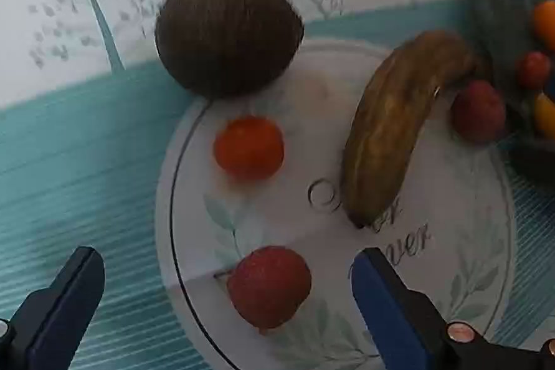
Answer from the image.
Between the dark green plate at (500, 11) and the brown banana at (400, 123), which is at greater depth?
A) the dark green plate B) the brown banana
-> A
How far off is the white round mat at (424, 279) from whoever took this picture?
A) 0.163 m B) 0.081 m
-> A
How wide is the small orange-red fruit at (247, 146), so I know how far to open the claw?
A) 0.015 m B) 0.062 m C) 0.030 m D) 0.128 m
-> C
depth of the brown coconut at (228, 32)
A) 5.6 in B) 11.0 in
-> A
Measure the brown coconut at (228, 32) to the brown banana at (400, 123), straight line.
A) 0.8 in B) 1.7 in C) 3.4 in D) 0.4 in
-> C
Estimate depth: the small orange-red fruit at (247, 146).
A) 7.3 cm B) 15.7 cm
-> B
